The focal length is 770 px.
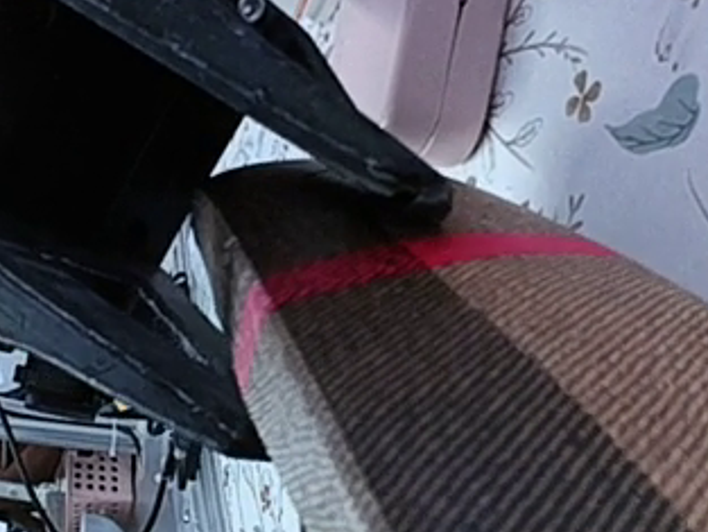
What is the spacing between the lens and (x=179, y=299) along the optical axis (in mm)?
150

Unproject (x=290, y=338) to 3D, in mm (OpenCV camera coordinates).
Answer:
(-6, 7, 77)

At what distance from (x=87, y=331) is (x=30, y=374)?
46.8cm

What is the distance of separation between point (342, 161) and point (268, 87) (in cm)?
1.4

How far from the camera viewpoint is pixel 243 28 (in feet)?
0.330

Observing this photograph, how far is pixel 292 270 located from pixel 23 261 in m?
0.043

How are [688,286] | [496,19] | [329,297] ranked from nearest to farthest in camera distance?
[329,297] → [688,286] → [496,19]

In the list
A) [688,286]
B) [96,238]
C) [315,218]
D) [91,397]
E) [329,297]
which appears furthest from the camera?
[91,397]

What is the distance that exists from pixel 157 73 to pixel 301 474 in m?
0.105

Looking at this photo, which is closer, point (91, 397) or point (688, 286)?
point (688, 286)

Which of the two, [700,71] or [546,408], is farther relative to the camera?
[700,71]

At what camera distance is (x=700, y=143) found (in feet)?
0.431

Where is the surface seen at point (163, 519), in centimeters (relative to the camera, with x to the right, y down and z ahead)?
(-17.1, 22.8, 65.7)

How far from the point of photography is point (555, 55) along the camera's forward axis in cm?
18.1

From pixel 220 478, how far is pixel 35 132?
0.367 m

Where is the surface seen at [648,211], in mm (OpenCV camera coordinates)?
(58, -10, 144)

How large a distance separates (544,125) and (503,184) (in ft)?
0.069

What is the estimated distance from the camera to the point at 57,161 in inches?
5.52

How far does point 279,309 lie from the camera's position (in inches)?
3.28

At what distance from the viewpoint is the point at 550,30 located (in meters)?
0.184

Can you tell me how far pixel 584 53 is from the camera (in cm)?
16.9

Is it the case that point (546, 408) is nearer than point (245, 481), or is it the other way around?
point (546, 408)

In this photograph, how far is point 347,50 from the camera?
0.776 ft
